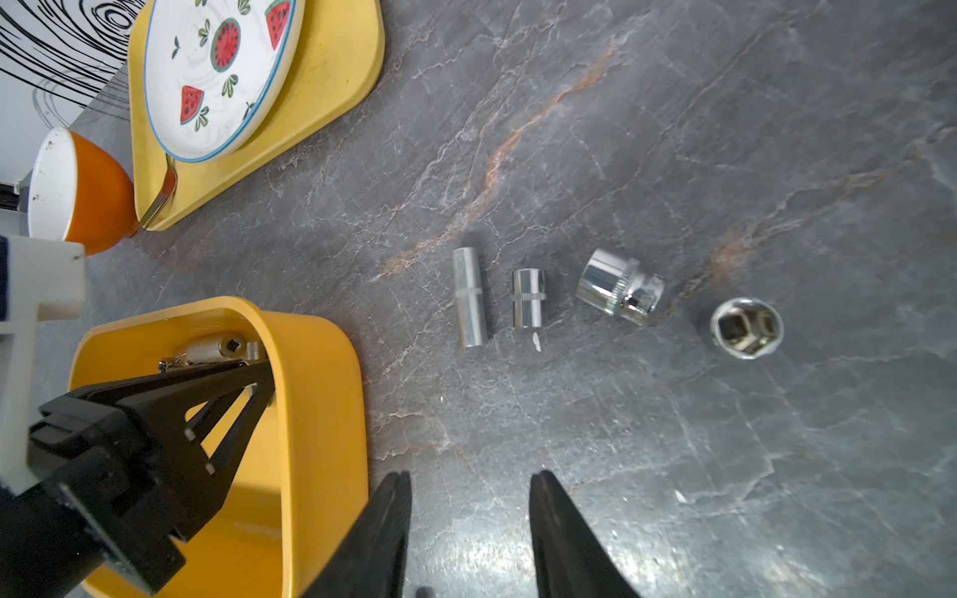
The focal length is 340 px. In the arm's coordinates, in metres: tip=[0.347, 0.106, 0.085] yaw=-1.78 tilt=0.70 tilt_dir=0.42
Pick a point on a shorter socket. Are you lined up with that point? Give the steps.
Shorter socket: pixel (530, 295)
Where the gripper would land, going straight down: (540, 422)
Gap right in the image: about -0.001 m
Gap up in the image: about 0.056 m
Image right, in the arm's axes = (cos(yaw), sin(yaw)) = (cos(-1.78), sin(-1.78)) = (-0.208, -0.978)
Image up, in the arm's axes = (-sin(yaw), cos(yaw)) = (0.978, -0.208)
Move = gap right * image right + gap up * image up = -0.001 * (-0.208, -0.978) + 0.056 * (0.978, -0.208) = (0.055, -0.011) m
Target = tip + move = (0.347, 0.106) + (0.055, -0.011) = (0.402, 0.095) m
Length of the move = sqrt(0.055^2 + (-0.011)^2) = 0.056 m
Lined up (within 0.02 m)? 0.056 >= 0.02, so no
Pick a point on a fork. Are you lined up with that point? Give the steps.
Fork: pixel (171, 179)
Where the gripper would land, going straight down: (540, 422)
Gap right in the image: about -0.349 m
Gap up in the image: about 0.171 m
Image right, in the arm's axes = (cos(yaw), sin(yaw)) = (cos(-1.78), sin(-1.78)) = (-0.208, -0.978)
Image up, in the arm's axes = (-sin(yaw), cos(yaw)) = (0.978, -0.208)
Move = gap right * image right + gap up * image up = -0.349 * (-0.208, -0.978) + 0.171 * (0.978, -0.208) = (0.240, 0.306) m
Target = tip + move = (0.347, 0.106) + (0.240, 0.306) = (0.587, 0.412) m
Length of the move = sqrt(0.240^2 + 0.306^2) = 0.389 m
Lined up (within 0.02 m)? 0.389 >= 0.02, so no
